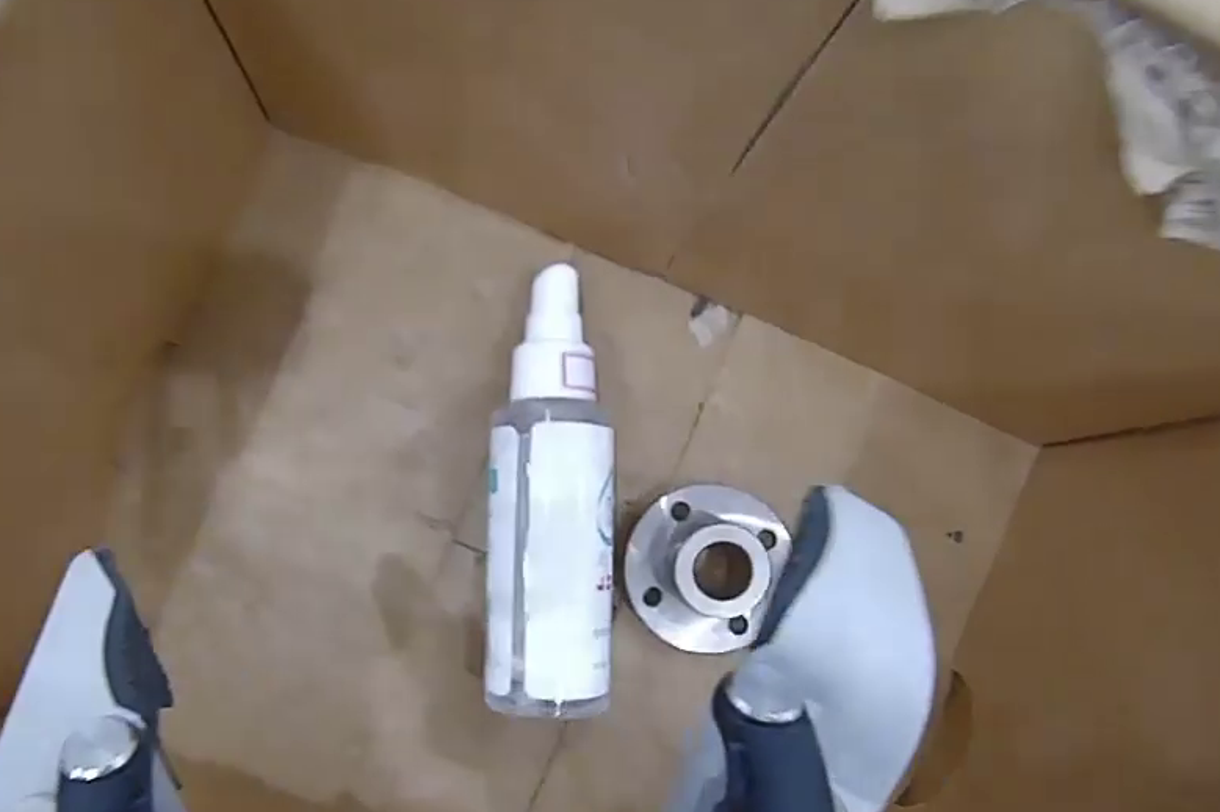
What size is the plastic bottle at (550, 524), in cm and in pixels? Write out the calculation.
Actual span ~ 14.1 cm
Edge pixels: (547, 715), (555, 265)
Span in the image = sqrt((555 - 547)**2 + (715 - 265)**2) = 450 px
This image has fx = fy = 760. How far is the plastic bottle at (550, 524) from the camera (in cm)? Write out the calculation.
Distance = focal length * actual span / span in the image = 760 * 14.1 / 450 = 23.8 cm
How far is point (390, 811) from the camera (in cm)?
25.7
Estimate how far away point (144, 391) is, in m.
0.244
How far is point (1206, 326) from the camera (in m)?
0.155
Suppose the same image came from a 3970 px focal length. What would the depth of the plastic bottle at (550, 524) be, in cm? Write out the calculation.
Distance = focal length * actual span / span in the image = 3970 * 14.1 / 450 = 124.4 cm
